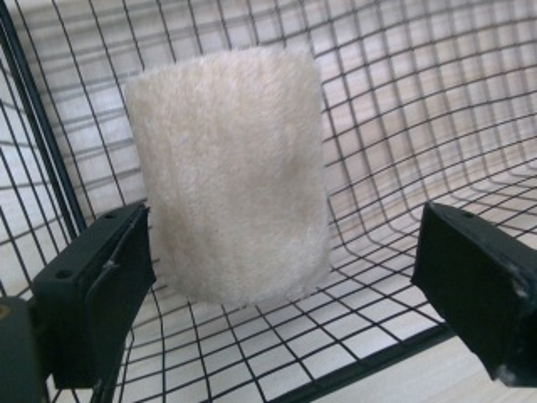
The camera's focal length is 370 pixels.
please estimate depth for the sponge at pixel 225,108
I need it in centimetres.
10.0 cm
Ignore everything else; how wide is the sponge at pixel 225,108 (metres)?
0.054 m
